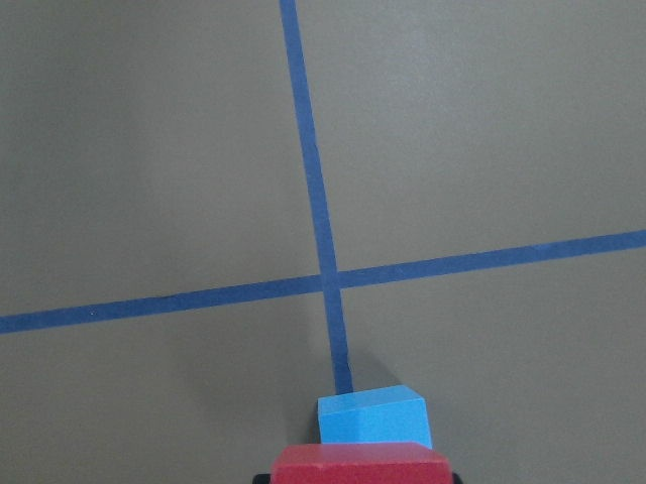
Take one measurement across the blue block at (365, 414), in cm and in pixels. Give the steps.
Actual span ≈ 4.7 cm
Endpoints: (318, 412), (428, 417)
Span in the image = sqrt((428 - 318)^2 + (417 - 412)^2) = 110 px
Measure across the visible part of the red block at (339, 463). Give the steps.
Actual span ≈ 5.5 cm
Endpoints: (275, 463), (448, 463)
Span in the image = 448 - 275 = 173 px
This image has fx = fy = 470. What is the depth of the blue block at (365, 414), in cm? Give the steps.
Depth = focal length * actual span / span in the image = 470 * 4.7 / 110 = 20.1 cm
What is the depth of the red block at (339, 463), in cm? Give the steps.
Depth = focal length * actual span / span in the image = 470 * 5.5 / 173 = 14.9 cm
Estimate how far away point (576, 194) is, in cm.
26.5
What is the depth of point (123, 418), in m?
0.24
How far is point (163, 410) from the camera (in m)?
0.24
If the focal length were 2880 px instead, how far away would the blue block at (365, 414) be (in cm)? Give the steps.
Depth = focal length * actual span / span in the image = 2880 * 4.7 / 110 = 123.1 cm
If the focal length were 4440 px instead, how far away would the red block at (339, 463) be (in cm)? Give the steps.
Depth = focal length * actual span / span in the image = 4440 * 5.5 / 173 = 141.2 cm
